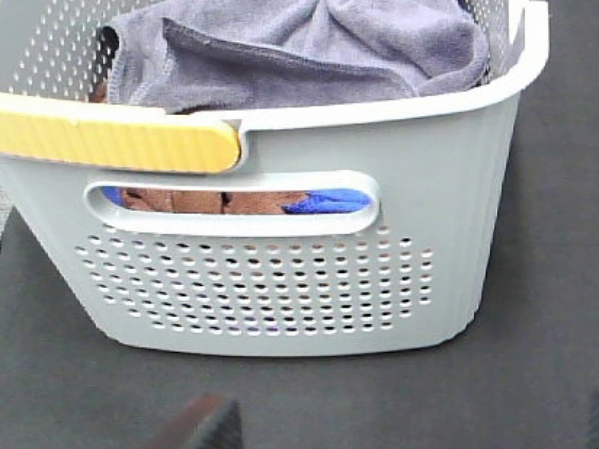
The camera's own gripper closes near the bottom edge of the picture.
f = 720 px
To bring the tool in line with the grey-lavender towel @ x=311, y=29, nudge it left.
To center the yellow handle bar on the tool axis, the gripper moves 4 inches left and 1 inch up.
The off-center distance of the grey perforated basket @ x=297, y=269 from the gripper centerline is 2 inches left.
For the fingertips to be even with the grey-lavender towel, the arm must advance 17 inches.
